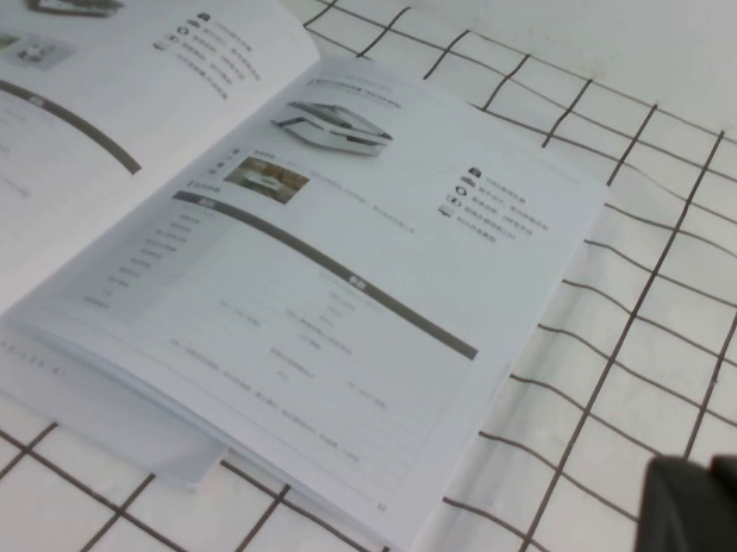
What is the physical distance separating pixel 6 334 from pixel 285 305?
124mm

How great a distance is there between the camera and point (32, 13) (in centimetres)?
53.2

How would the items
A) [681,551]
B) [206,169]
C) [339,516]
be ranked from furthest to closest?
[206,169], [339,516], [681,551]

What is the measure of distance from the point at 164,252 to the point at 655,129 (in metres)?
0.339

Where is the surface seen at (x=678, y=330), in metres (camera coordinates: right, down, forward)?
(0.161, 0.028, 0.442)

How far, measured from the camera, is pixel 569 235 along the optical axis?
479 millimetres

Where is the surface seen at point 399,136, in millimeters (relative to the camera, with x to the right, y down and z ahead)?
(18, -83, 505)

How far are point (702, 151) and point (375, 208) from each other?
241 millimetres

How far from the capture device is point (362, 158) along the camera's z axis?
48.5cm

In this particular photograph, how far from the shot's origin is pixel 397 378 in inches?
15.24

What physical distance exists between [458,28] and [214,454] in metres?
0.389

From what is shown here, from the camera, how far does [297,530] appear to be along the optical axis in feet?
1.095

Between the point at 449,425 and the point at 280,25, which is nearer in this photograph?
the point at 449,425

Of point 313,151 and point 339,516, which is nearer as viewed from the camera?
point 339,516

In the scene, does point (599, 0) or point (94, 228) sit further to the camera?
point (599, 0)

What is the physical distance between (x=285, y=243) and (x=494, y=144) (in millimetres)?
163

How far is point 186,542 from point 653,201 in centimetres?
34.0

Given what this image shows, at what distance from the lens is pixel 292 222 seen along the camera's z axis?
1.438 feet

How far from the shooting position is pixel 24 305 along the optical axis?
1.258ft

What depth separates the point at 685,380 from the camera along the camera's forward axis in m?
0.419

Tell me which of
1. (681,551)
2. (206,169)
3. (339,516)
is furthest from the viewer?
(206,169)

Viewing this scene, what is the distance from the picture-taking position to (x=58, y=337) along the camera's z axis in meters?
0.371

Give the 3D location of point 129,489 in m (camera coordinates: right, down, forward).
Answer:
(-0.095, 0.085, 0.336)
